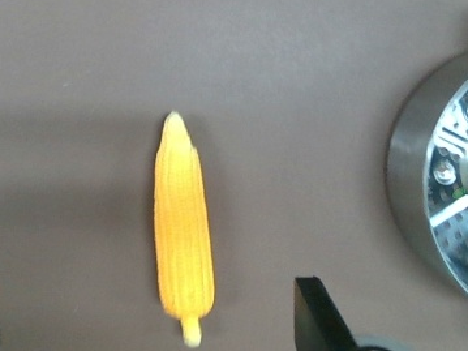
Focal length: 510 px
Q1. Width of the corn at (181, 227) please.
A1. 45 mm.

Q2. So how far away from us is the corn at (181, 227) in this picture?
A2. 434 mm.

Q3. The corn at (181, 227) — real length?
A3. 213 mm.

